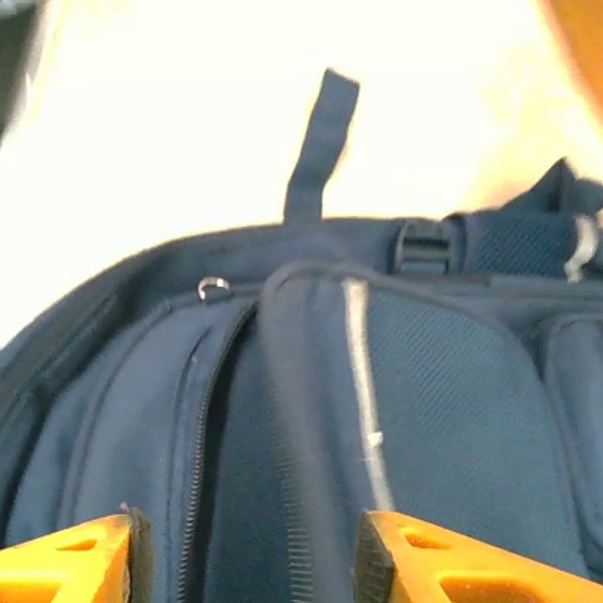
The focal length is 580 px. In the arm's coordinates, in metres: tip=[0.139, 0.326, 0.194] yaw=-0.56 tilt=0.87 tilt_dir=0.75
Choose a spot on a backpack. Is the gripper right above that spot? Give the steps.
Backpack: at (445, 393)
Going straight down, the gripper lands at: (141, 558)
Gap right in the image ≈ 0.088 m
Gap up in the image ≈ 0.052 m
Image right, in the arm's axes = (cos(yaw), sin(yaw)) = (cos(-0.56), sin(-0.56)) = (0.847, -0.531)
Image up, in the arm's axes = (-sin(yaw), cos(yaw)) = (0.531, 0.847)
Move = gap right · image right + gap up · image up = 0.088 · (0.847, -0.531) + 0.052 · (0.531, 0.847) = (0.102, -0.003) m
Target = tip + move = (0.139, 0.326) + (0.102, -0.003) = (0.241, 0.323) m
Length of the move = √(0.102² + (-0.003)²) = 0.102 m
Lined up (within 0.02 m)? 0.102 ≥ 0.02, so no
